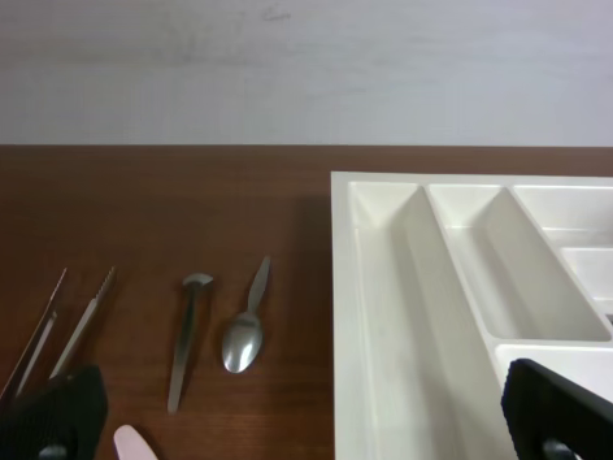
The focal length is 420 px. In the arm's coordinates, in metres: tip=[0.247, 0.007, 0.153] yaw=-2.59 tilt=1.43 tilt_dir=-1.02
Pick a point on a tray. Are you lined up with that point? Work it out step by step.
Tray: at (492, 264)
Going straight down, the gripper lands: below the picture
Offset right in the picture ≈ 0.177 m
Offset up in the picture ≈ 0.252 m
Picture right, in the arm's axes = (cos(yaw), sin(yaw)) = (cos(-2.59), sin(-2.59)) = (-0.852, -0.524)
Picture up, in the arm's axes = (-sin(yaw), cos(yaw)) = (0.524, -0.852)
Move = offset right · picture right + offset up · picture up = 0.177 · (-0.852, -0.524) + 0.252 · (0.524, -0.852) = (-0.019, -0.307) m
Goal = tip + move = (0.247, 0.007) + (-0.019, -0.307) = (0.228, -0.300) m
Distance to move = √((-0.019)² + (-0.307)²) = 0.308 m
Lined up (within 0.02 m)? 0.308 ≥ 0.02, so no
